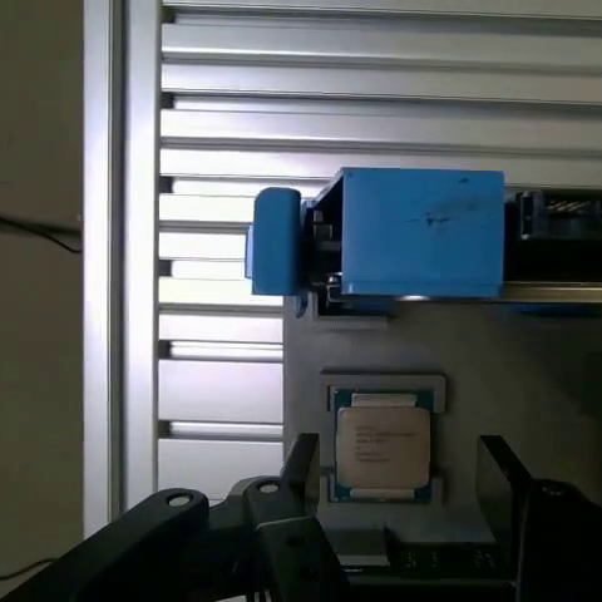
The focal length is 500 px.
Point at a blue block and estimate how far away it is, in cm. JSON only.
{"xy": [423, 228], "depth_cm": 7.7}
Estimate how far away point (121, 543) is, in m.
0.082
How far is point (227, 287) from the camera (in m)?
0.236
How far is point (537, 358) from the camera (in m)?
0.230
